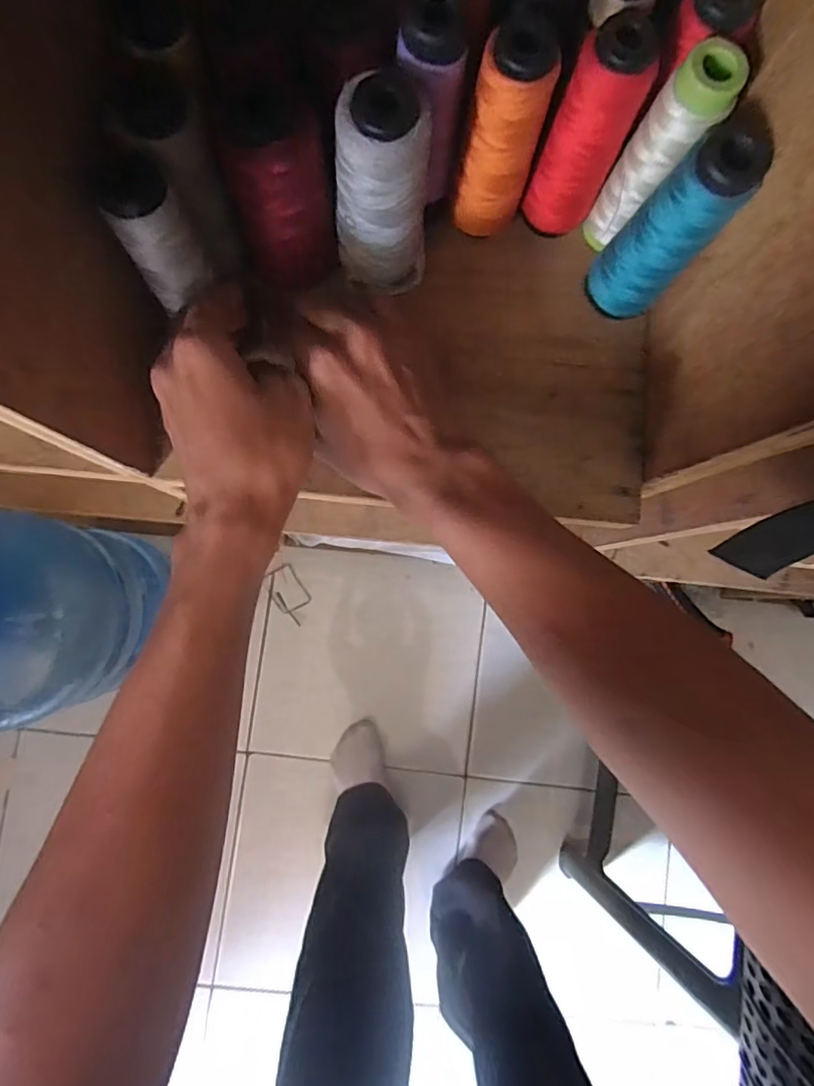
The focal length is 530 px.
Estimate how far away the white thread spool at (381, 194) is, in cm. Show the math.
Opposite edges: (381, 69), (381, 290)
Actual span ≈ 12.0 cm
Span in the image = 290 - 69 = 221 px
Depth = focal length × actual span / span in the image = 530 × 12.0 / 221 = 28.8 cm
